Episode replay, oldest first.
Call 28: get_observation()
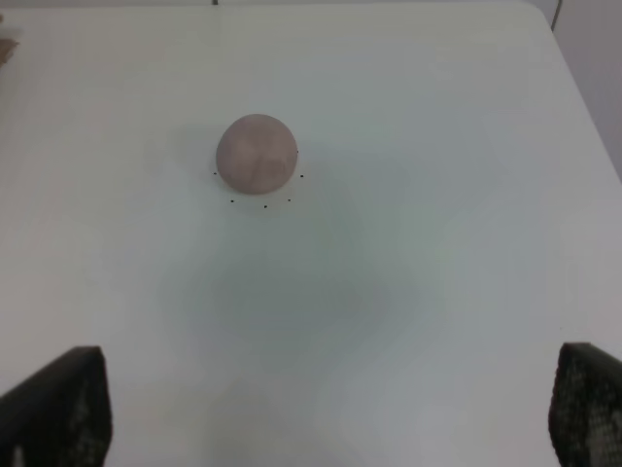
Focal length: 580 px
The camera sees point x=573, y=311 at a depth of 42.0 cm.
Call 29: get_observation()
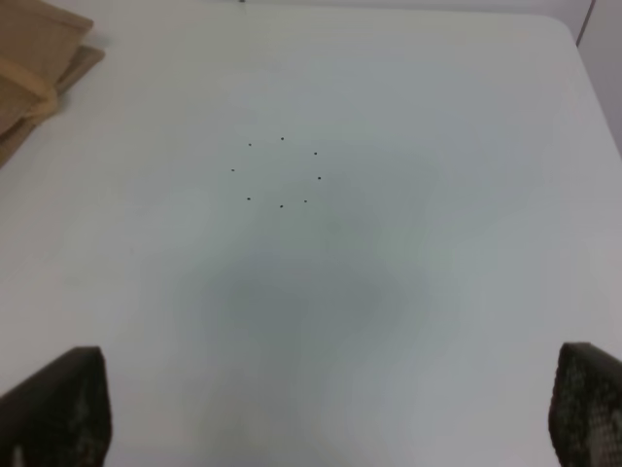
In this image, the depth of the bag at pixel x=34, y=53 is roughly 56.0 cm.
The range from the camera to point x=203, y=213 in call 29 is 49.0 cm.
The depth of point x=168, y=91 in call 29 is 59.8 cm.
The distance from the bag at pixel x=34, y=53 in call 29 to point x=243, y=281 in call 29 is 31.6 cm.
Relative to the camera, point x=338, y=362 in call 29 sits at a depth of 40.2 cm.
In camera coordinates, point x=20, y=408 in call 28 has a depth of 9.1 cm.
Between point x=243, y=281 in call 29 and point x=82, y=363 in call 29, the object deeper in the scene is point x=243, y=281 in call 29.
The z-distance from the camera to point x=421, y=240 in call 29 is 47.1 cm.
